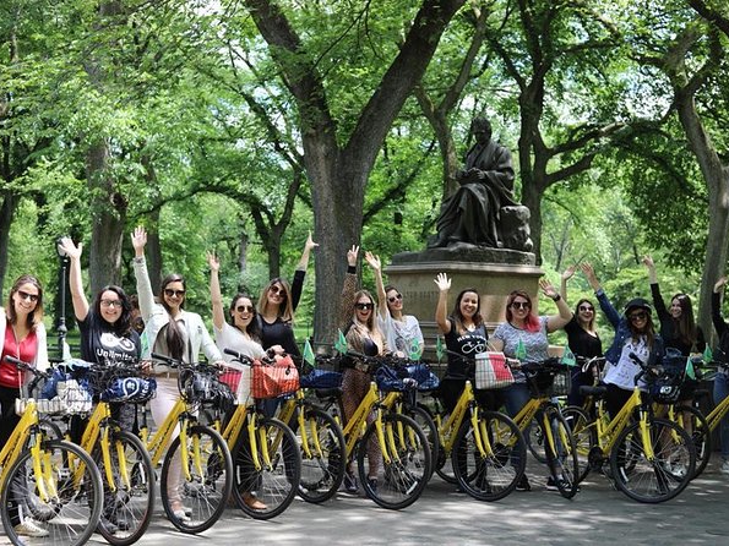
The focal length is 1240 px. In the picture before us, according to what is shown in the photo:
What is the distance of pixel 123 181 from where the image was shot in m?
29.3

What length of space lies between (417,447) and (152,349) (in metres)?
2.10

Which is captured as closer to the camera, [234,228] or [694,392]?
[694,392]

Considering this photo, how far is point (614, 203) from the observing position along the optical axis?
180 ft

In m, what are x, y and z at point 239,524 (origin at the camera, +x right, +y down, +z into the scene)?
(-0.86, 1.72, 8.45)

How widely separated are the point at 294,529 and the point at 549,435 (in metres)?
2.29

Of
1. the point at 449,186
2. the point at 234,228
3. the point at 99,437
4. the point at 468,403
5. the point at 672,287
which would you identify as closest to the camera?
the point at 99,437

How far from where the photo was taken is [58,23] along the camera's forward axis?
23.2 m

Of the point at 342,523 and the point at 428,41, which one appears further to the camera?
the point at 428,41

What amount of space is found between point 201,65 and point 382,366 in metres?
8.56

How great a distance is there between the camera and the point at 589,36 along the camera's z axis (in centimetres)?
2609

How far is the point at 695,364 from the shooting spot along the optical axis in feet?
35.3

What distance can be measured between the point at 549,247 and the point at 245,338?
2289 inches

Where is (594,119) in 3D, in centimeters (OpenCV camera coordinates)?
(530, -354, 2842)

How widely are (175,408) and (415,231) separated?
94.9ft

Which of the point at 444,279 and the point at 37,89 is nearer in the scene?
the point at 444,279

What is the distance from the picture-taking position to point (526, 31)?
82.8ft

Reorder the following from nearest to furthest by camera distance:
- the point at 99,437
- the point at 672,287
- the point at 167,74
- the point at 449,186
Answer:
the point at 99,437, the point at 167,74, the point at 449,186, the point at 672,287

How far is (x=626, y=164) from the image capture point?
96.1 feet

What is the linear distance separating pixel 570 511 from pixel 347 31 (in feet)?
32.0

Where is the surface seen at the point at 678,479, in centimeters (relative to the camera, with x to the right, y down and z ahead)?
(245, 161, 965)

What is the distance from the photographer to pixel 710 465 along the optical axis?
40.5 ft

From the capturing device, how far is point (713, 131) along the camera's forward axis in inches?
1087
